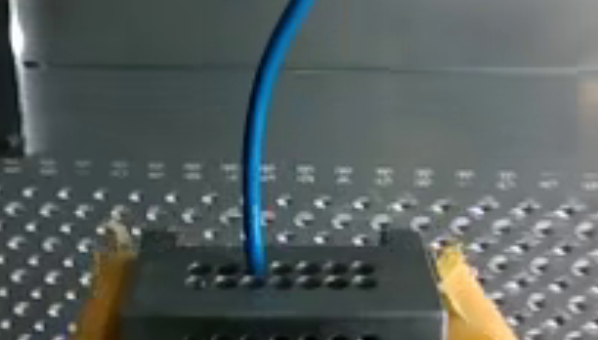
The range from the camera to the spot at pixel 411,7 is 421 mm.
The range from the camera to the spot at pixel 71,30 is 444 mm.
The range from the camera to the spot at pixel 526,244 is 452 mm.
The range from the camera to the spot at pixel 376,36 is 427 mm.
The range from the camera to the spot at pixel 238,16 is 431 mm.
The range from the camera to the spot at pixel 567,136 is 431 mm.
